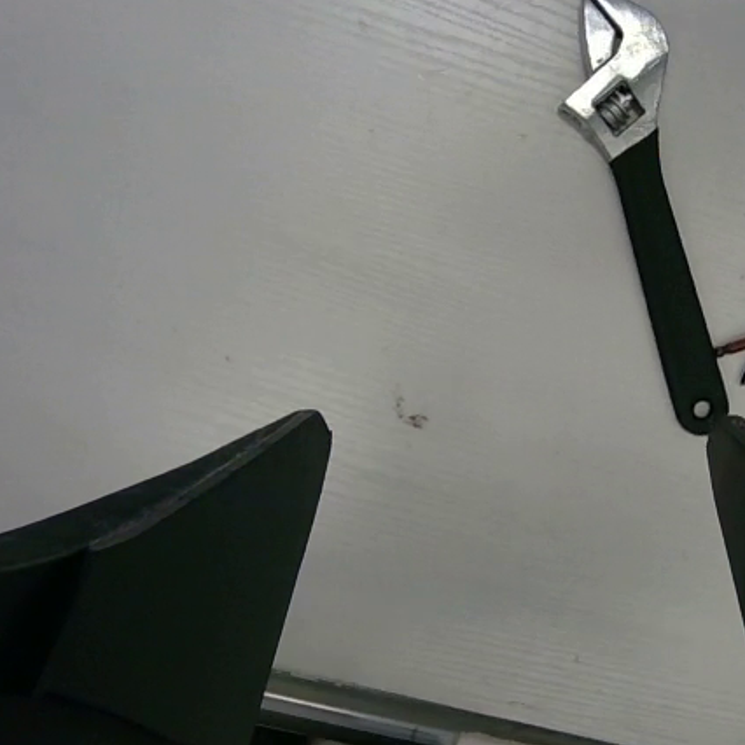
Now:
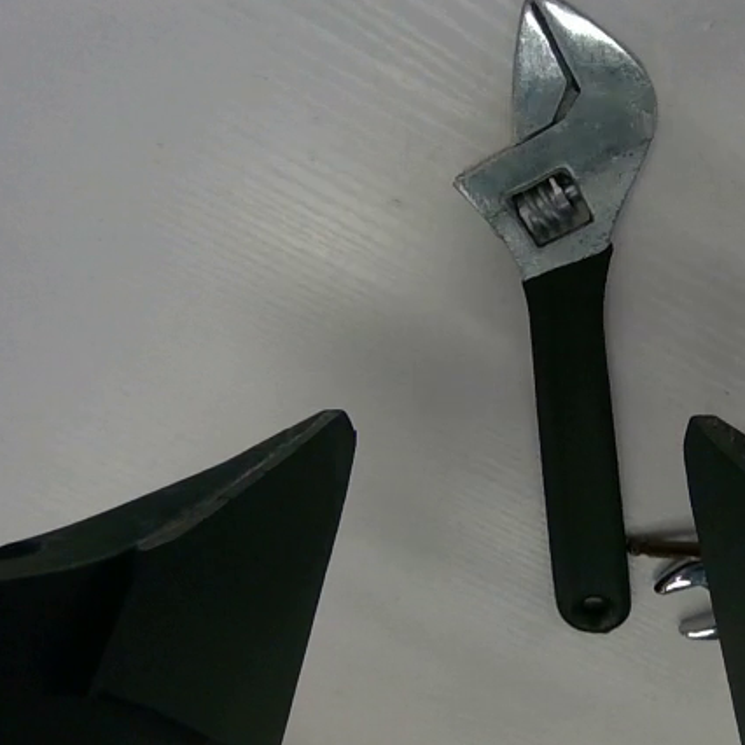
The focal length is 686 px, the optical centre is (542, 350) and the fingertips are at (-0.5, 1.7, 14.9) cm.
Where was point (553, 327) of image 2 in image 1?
[633, 188]
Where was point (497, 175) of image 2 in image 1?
[587, 94]
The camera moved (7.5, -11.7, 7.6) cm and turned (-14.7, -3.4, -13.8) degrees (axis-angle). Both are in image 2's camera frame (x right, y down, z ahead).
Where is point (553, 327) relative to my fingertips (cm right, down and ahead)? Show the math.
In image 1: (633, 188)
Lens distortion: small
Corrected for the turn = (633, 188) rotated by (14.7, 3.4, 13.8) degrees = (748, 20)
Parallax in y = 20 − 327 = -307 px
Pixels from centre = 20 − 350 = -330 px
Depth = (focal length × move down − pixels from centre × move ahead) ÷ parallax = (686 × (-11.7) − (-330) × 7.6) ÷ (-307) = (-8026.2 − (-2508)) ÷ (-307) = -5518.2 ÷ (-307) = 18.0 cm
Right of the camera = (x − centre x) × depth ÷ focal length = (553 − 542) × 18.0 ÷ 686 = 0.3 cm
Down from the camera = (y − centre y) × depth ÷ focal length = (327 − 350) × 18.0 ÷ 686 = -0.6 cm
Offset = (right, down, depth) − fingertips = (0.3, -0.6, 18.0) − (-0.5, 1.7, 14.9) = (0.8, -2.3, 3.1) cm
If I closed now, would that point be between the fingertips? no
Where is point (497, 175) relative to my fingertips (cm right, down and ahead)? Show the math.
In image 1: (587, 94)
Lens distortion: small
Corrected for the turn = (587, 94) rotated by (14.7, 3.4, 13.8) degrees = (730, -107)
Parallax in y = -107 − 175 = -282 px
Pixels from centre = -107 − 350 = -457 px
Depth = (focal length × move down − pixels from centre × move ahead) ÷ parallax = (686 × (-11.7) − (-457) × 7.6) ÷ (-282) = (-8026.2 − (-3473.2)) ÷ (-282) = -4553 ÷ (-282) = 16.1 cm
Right of the camera = (x − centre x) × depth ÷ focal length = (497 − 542) × 16.1 ÷ 686 = -1.1 cm
Down from the camera = (y − centre y) × depth ÷ focal length = (175 − 350) × 16.1 ÷ 686 = -4.1 cm
Offset = (right, down, depth) − fingertips = (-1.1, -4.1, 16.1) − (-0.5, 1.7, 14.9) = (-0.6, -5.8, 1.2) cm
If I closed now, would that point be between the fingertips? no
